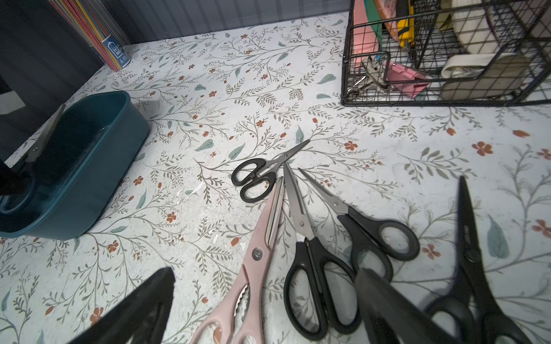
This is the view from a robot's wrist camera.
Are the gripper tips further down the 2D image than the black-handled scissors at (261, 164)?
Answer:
yes
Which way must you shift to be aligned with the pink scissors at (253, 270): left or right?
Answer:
left
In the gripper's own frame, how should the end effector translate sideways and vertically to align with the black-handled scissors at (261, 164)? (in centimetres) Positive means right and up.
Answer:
-1.0, -2.7
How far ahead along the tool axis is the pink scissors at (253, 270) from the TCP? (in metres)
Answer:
0.074
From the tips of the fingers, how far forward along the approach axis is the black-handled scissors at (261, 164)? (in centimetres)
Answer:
18.1
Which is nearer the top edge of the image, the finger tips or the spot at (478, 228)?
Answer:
the spot at (478, 228)
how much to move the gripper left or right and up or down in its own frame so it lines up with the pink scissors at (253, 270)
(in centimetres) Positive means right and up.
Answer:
-1.5, -9.2
